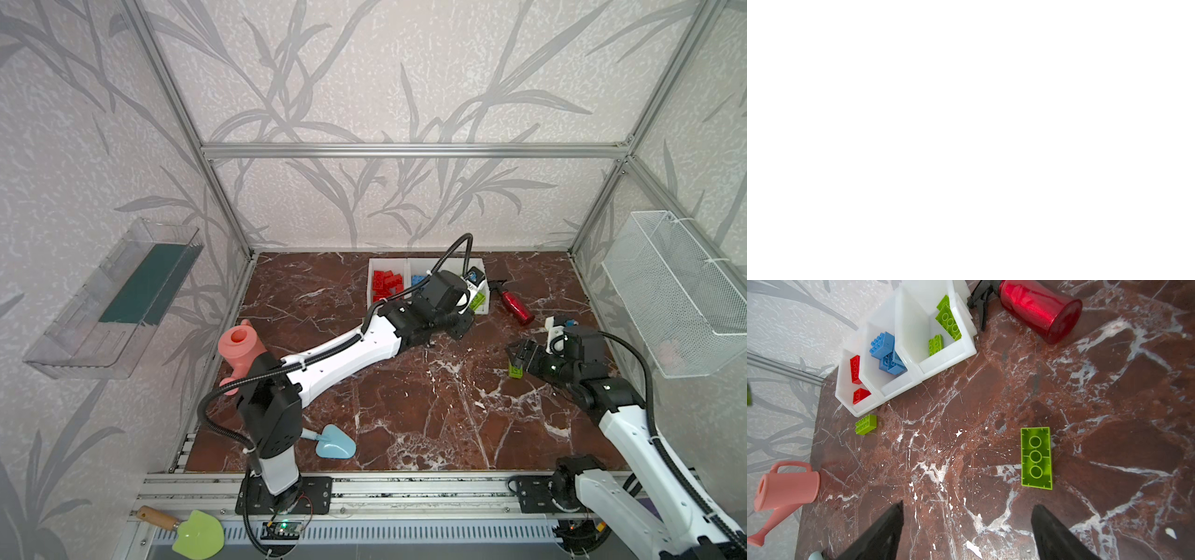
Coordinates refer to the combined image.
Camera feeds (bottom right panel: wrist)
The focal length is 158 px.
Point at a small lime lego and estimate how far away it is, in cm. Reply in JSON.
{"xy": [865, 424], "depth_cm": 40.0}
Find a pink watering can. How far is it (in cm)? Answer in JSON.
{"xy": [786, 485], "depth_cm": 46.5}
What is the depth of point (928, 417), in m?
0.316
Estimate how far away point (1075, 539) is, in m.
0.065
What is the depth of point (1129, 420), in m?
0.163
